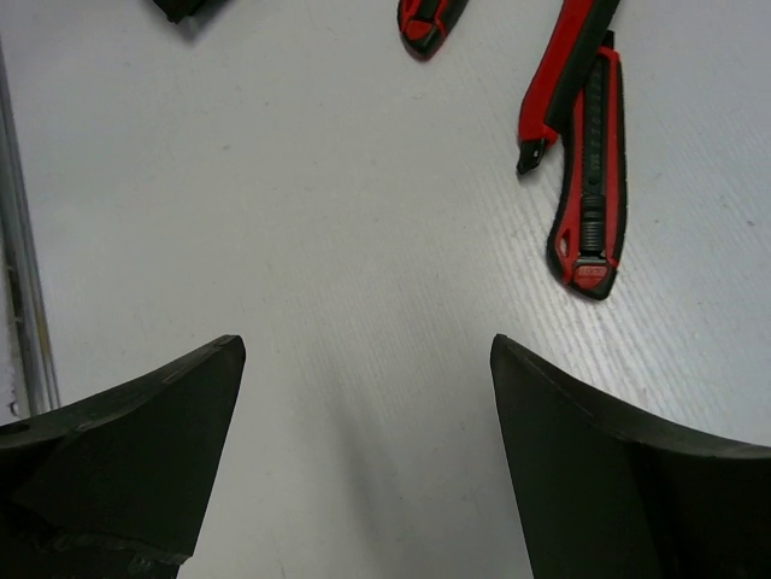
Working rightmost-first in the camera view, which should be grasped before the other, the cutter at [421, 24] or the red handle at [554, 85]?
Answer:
The red handle.
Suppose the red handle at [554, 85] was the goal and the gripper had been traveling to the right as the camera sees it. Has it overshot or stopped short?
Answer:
Stopped short.
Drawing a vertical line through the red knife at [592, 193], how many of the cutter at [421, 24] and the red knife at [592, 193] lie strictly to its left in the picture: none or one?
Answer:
One.
